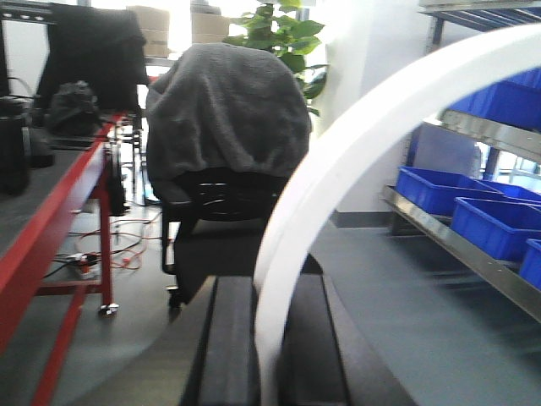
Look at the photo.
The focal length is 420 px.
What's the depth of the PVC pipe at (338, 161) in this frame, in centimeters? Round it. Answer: About 8 cm.
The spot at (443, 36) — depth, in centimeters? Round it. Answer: Roughly 219 cm.
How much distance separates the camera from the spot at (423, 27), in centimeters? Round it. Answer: About 222 cm from the camera.
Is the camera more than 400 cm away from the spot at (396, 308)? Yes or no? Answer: No.
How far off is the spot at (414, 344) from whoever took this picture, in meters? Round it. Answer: 1.69 m, roughly.
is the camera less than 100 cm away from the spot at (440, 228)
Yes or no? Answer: No.
